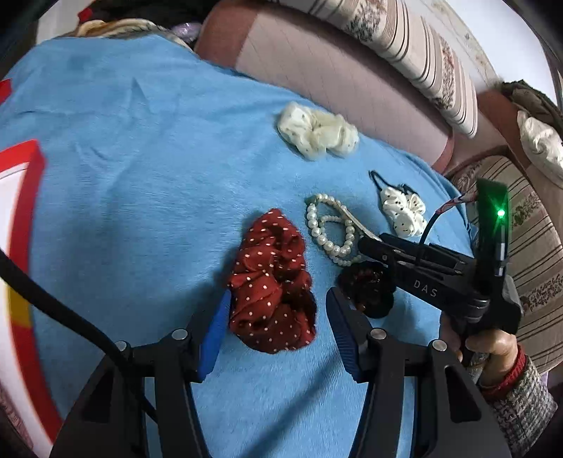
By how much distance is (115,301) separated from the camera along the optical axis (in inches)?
4.00

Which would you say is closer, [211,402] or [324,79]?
[211,402]

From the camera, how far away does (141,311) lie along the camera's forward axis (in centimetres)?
10.8

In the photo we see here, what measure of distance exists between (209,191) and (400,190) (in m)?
0.320

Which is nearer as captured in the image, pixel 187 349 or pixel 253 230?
pixel 187 349

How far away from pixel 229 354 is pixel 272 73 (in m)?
0.455

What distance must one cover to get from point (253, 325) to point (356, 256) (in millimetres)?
141

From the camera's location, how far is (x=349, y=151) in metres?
0.283

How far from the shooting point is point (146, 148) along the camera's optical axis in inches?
6.18

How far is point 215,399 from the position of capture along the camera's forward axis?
0.339 ft

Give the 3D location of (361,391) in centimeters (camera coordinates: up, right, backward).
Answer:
(-13.8, 7.2, -14.6)

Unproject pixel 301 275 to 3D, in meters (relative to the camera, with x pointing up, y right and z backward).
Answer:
(-0.024, 0.012, -0.129)

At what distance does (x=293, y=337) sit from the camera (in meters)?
0.111

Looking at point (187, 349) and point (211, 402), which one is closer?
point (187, 349)

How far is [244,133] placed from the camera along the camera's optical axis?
0.725 feet

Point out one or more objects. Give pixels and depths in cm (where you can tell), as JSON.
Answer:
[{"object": "dark beaded scrunchie", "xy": [365, 284], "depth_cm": 19.1}, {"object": "dark red polka-dot scrunchie", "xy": [273, 281]}, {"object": "striped cushion", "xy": [415, 53]}, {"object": "red-rimmed white tray", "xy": [21, 211]}, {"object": "blue cloth", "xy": [140, 158], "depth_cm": 15.0}]

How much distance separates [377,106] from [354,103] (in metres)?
0.059

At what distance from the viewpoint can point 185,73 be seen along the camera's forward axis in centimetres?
23.3
